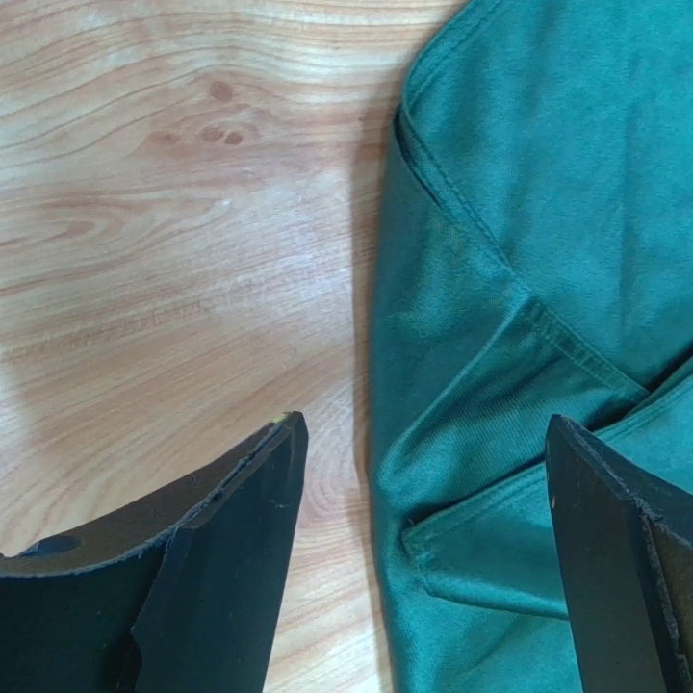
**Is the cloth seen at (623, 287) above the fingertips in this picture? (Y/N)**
Y

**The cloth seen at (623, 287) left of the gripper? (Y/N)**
N

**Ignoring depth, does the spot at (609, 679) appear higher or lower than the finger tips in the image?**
lower

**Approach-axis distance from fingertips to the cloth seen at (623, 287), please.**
around 8.8 cm

